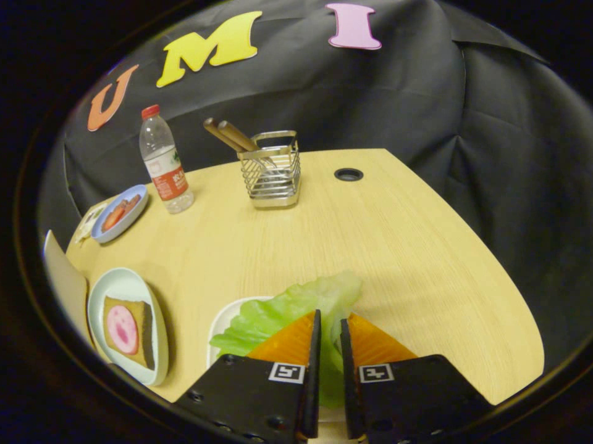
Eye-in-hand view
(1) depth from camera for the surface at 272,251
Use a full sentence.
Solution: Measured from the camera, the surface at 272,251 is 23.4 centimeters away.
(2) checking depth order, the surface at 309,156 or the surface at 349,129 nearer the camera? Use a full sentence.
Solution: Out of the surface at 309,156 and the surface at 349,129, closest to the camera is the surface at 309,156.
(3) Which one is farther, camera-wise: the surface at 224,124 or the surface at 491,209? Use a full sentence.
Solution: When the surface at 224,124 and the surface at 491,209 are compared by camera distance, the farther is the surface at 491,209.
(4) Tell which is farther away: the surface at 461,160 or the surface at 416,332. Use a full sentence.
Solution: Between the surface at 461,160 and the surface at 416,332, the object deeper in the scene is the surface at 461,160.
